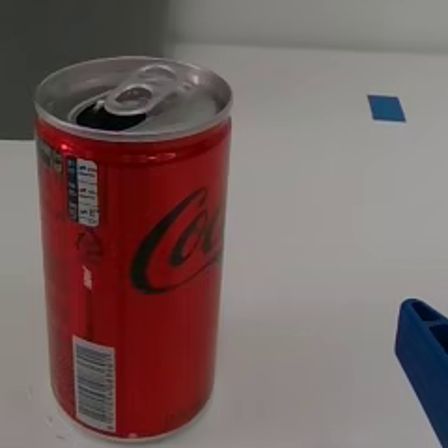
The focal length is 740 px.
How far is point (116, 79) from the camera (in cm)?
20.8
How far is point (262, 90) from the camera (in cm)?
47.5
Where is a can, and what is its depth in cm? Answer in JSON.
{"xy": [131, 180], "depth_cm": 17.6}
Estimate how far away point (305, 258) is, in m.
0.30
